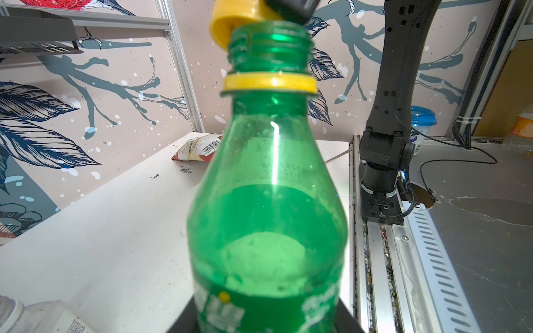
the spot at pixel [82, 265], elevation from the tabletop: 0 millimeters
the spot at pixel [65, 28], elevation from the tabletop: 372 millimeters
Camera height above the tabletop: 300 millimeters
